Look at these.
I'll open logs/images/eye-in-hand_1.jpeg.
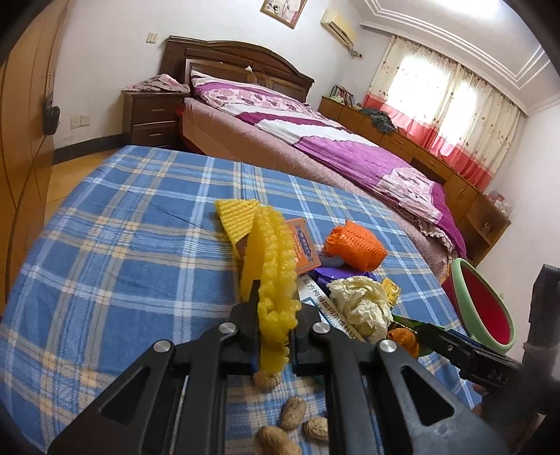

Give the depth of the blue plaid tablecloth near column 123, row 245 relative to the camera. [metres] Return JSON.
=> {"estimate_m": 0.163}
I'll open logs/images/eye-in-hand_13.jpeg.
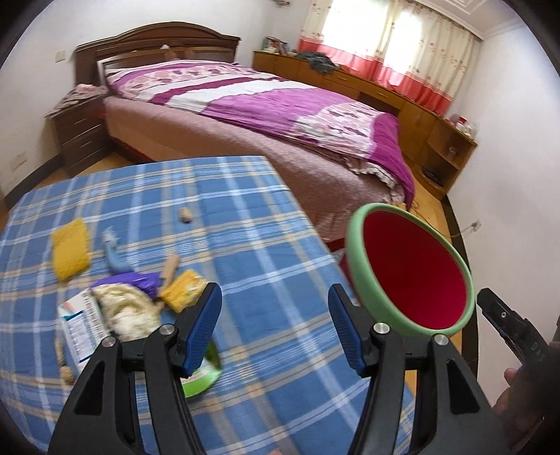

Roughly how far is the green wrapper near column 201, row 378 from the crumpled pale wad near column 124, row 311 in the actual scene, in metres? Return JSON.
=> {"estimate_m": 0.083}
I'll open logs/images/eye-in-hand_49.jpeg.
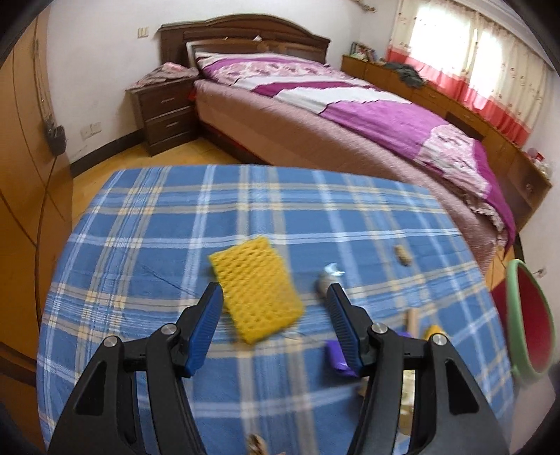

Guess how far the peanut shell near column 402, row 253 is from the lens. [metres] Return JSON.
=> {"estimate_m": 0.218}
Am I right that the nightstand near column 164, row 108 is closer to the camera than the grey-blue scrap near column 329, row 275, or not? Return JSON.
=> {"estimate": false}
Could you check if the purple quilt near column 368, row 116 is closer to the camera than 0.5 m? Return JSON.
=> {"estimate": false}
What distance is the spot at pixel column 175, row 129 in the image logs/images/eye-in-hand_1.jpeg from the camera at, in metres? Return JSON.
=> {"estimate_m": 1.380}
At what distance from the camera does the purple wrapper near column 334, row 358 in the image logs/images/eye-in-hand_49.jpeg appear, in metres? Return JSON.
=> {"estimate_m": 0.129}
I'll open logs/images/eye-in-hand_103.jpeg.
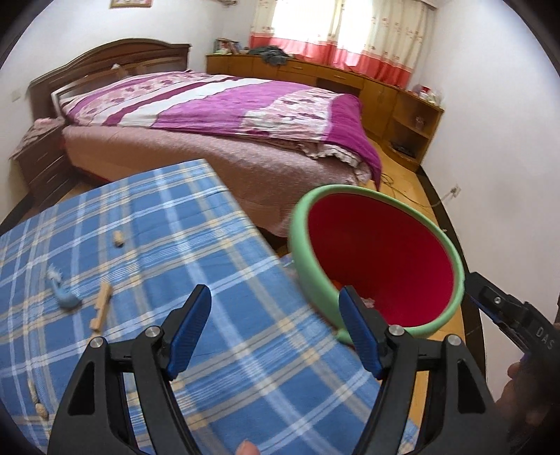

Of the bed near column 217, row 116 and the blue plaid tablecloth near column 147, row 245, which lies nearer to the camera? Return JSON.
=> {"estimate": "blue plaid tablecloth"}
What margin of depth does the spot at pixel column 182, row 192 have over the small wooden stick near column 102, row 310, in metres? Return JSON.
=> {"estimate_m": 0.153}
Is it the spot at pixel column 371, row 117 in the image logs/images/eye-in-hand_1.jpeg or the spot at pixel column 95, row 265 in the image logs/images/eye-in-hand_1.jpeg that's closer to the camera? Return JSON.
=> {"estimate": "spot at pixel column 95, row 265 in the image logs/images/eye-in-hand_1.jpeg"}
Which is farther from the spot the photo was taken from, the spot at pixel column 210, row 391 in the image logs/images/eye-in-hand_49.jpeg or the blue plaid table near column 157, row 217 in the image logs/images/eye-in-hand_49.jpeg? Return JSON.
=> {"estimate": "blue plaid table near column 157, row 217 in the image logs/images/eye-in-hand_49.jpeg"}
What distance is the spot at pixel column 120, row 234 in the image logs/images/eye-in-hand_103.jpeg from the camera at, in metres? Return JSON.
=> {"estimate_m": 0.221}
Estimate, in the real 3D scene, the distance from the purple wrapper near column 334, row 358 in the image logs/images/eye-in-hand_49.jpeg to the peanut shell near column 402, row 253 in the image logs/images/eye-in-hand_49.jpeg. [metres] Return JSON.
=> {"estimate_m": 0.151}
